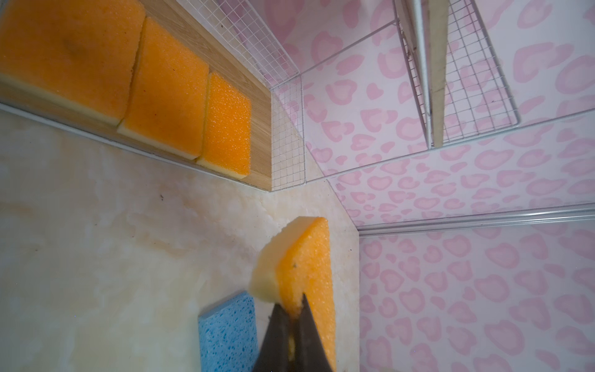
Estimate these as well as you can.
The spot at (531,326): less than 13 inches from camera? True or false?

false

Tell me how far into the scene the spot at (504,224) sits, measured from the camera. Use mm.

635 millimeters

